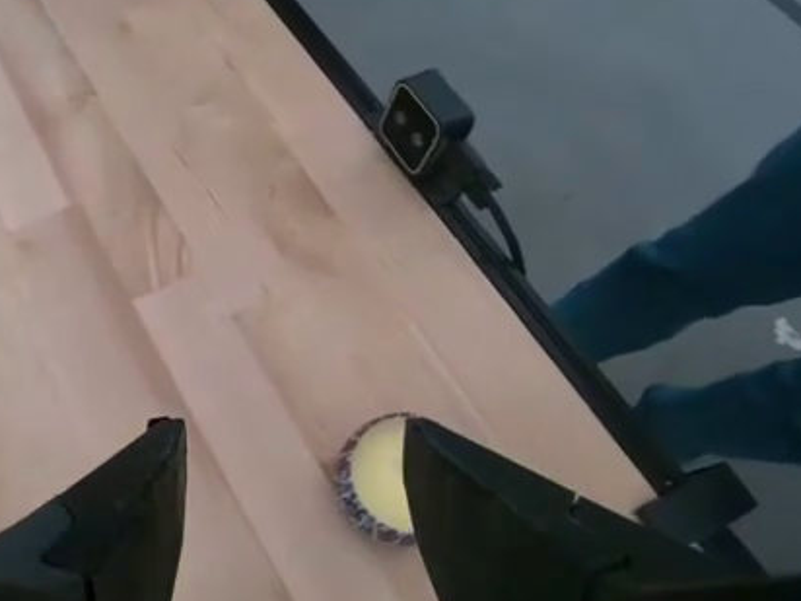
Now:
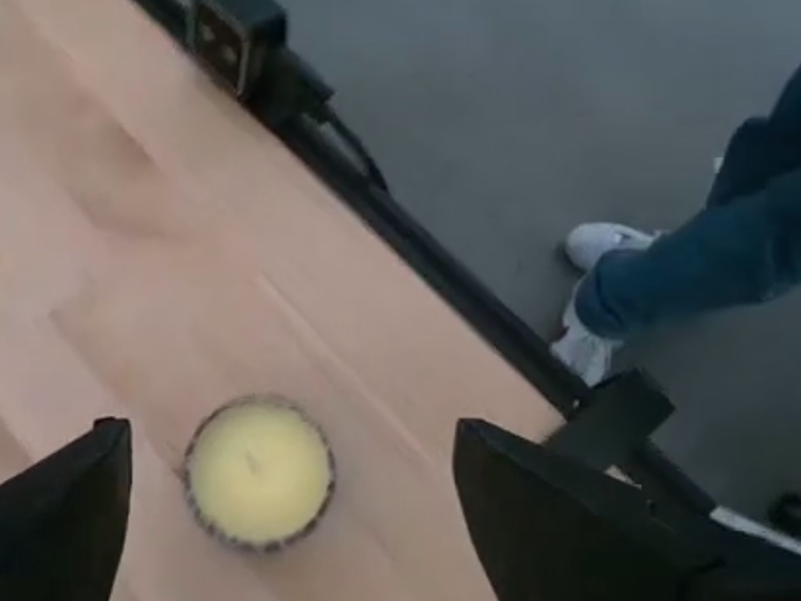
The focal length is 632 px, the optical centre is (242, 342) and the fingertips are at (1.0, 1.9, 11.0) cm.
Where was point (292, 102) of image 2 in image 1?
[459, 186]
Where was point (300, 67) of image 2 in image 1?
[474, 159]
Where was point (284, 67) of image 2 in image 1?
[460, 157]
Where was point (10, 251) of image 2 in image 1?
[205, 258]
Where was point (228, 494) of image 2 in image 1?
[376, 488]
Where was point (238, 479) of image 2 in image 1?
[385, 477]
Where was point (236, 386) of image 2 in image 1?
[385, 406]
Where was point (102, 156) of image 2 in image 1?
[290, 199]
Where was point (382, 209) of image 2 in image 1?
[517, 287]
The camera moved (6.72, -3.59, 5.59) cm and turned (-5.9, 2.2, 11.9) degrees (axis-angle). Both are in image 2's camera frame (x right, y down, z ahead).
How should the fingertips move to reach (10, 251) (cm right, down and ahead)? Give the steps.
Same point in image 1: (205, 258)
Lens distortion: small
Without the rotation = (205, 258) rotated by (5.9, -2.2, -11.9) degrees = (156, 203)
Disparity in x = 156 - 10 = 146 px
Pixels from centre = 156 - 242 = -86 px
Depth = (focal length * move right - pixels from centre * move ahead) / disparity = (632 * 6.72 - (-86) * 5.59) / 146 = (4247.04 - (-480.74)) / 146 = 4727.78 / 146 = 32.4 cm
Right of the camera = (x - centre x) * depth / focal length = (10 - 242) * 32.4 / 632 = -11.9 cm
Down from the camera = (y - centre y) * depth / focal length = (251 - 342) * 32.4 / 632 = -4.7 cm
From the fingertips = (right, down, depth) - fingertips = (-11.9, -4.7, 32.4) - (1.0, 1.9, 11.0) = (-12.9, -6.6, 21.4) cm
Is that point where the fingertips would close? no
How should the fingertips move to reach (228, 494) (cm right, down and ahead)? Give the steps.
Same point in image 1: (376, 488)
Lens distortion: small
Without the rotation = (376, 488) rotated by (5.9, -2.2, -11.9) degrees = (369, 393)
Disparity in x = 369 - 228 = 141 px
Pixels from centre = 369 - 242 = 127 px
Depth = (focal length * move right - pixels from centre * move ahead) / disparity = (632 * 6.72 - 127 * 5.59) / 141 = (4247.04 - 709.93) / 141 = 3537.11 / 141 = 25.1 cm
Right of the camera = (x - centre x) * depth / focal length = (228 - 242) * 25.1 / 632 = -0.6 cm
Down from the camera = (y - centre y) * depth / focal length = (494 - 342) * 25.1 / 632 = 6.0 cm
From the fingertips = (right, down, depth) - fingertips = (-0.6, 6.0, 25.1) - (1.0, 1.9, 11.0) = (-1.6, 4.1, 14.1) cm
Is that point where the fingertips would close? no
